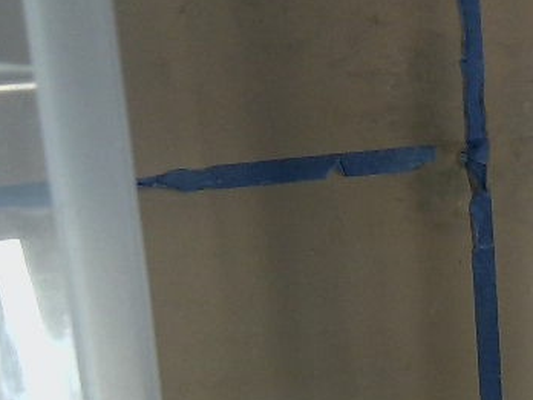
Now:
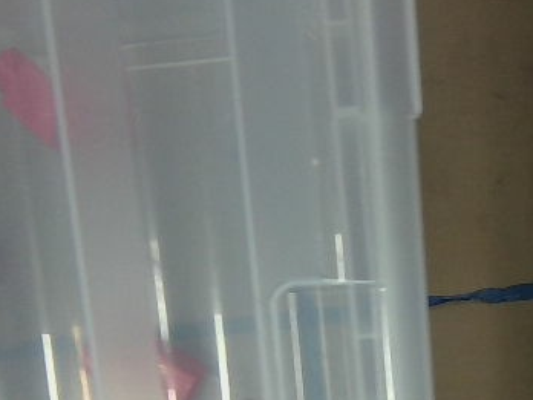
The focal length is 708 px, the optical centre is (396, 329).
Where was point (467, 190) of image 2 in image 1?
[138, 23]
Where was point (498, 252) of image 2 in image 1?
[189, 116]
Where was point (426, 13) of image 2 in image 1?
out of view
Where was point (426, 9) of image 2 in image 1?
out of view
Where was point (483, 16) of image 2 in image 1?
out of view
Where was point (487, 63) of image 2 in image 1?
out of view
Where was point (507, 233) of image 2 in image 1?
[200, 89]
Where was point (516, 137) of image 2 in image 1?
out of view
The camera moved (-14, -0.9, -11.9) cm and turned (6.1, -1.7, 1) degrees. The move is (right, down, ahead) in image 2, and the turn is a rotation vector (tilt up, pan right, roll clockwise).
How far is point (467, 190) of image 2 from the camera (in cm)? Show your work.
Match in image 1: (138, 23)
Lens distortion: small
Corrected for the turn = (138, 23) rotated by (-6.1, 1.7, -1) degrees = (166, 115)
Disparity in x = 166 - 467 = -301 px
Pixels from centre = 166 - 396 = -230 px
Depth = (focal length * move right - pixels from centre * move ahead) / disparity = (708 * (-14) - (-230) * (-11.9)) / (-301) = (-9912 - 2737) / (-301) = -12649 / (-301) = 42.0 cm
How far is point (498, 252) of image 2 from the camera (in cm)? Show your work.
Match in image 1: (189, 116)
Lens distortion: small
Corrected for the turn = (189, 116) rotated by (-6.1, 1.7, -1) degrees = (214, 201)
Disparity in x = 214 - 498 = -284 px
Pixels from centre = 214 - 396 = -182 px
Depth = (focal length * move right - pixels from centre * move ahead) / disparity = (708 * (-14) - (-182) * (-11.9)) / (-284) = (-9912 - 2165.8) / (-284) = -12077.8 / (-284) = 42.5 cm
